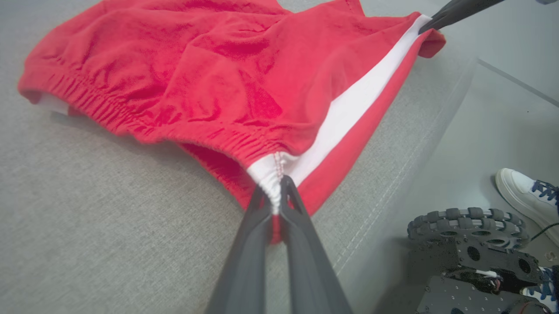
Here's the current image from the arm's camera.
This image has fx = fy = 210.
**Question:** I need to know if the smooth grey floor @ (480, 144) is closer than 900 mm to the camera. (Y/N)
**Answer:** Y

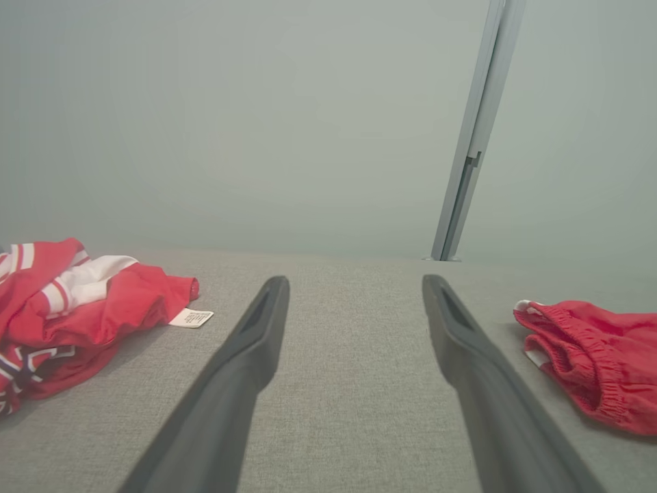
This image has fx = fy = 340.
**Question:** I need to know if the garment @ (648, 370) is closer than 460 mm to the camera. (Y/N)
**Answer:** Y

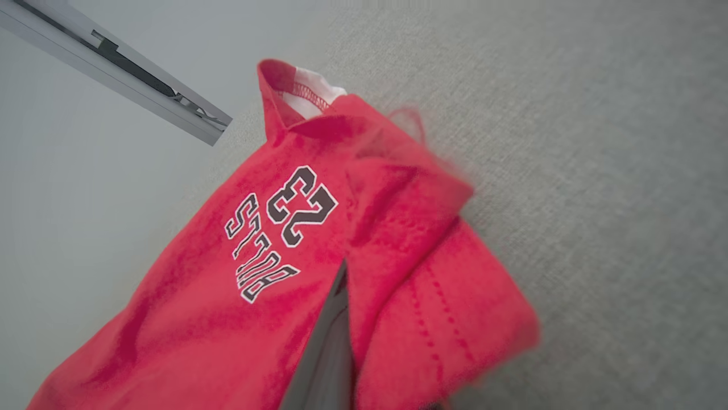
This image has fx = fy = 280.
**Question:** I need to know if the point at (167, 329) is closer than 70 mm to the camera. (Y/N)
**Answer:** N

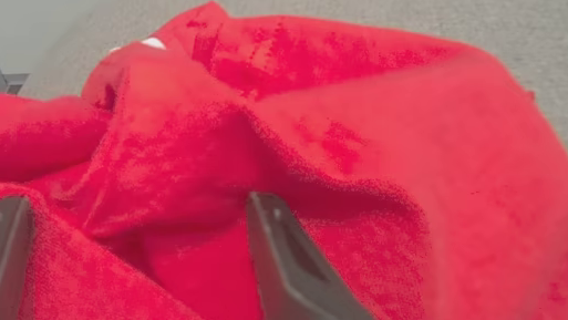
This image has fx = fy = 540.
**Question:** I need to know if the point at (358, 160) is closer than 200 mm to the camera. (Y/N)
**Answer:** Y

